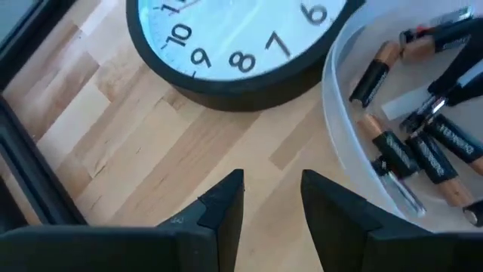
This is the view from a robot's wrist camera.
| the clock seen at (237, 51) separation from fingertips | 12.5 cm |
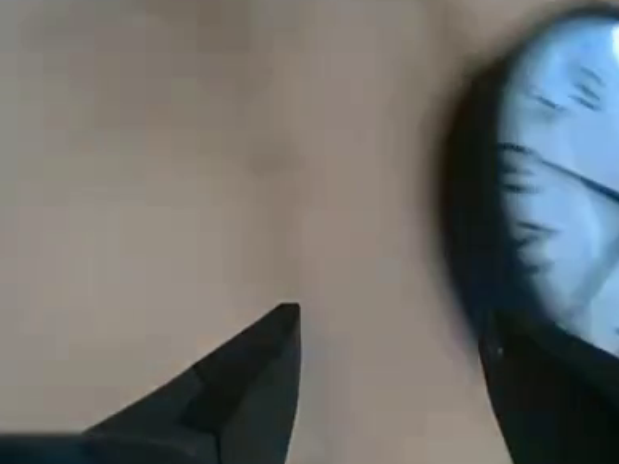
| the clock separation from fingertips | 21.0 cm |
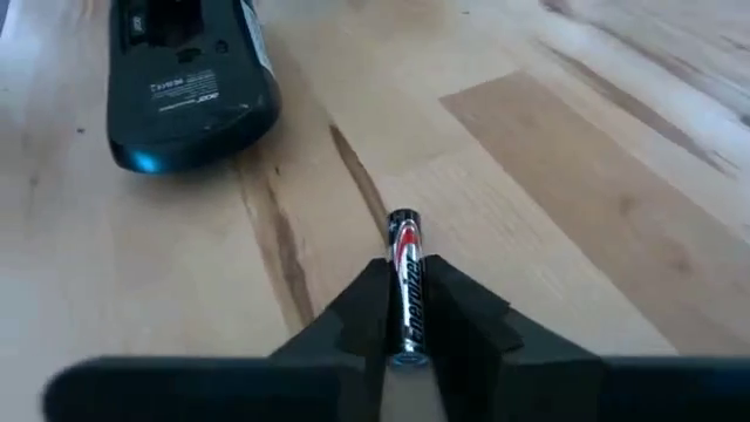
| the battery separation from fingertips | 2.7 cm |
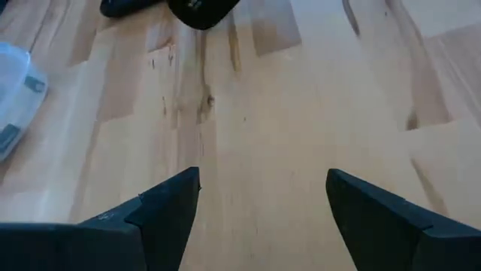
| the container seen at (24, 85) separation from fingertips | 34.0 cm |
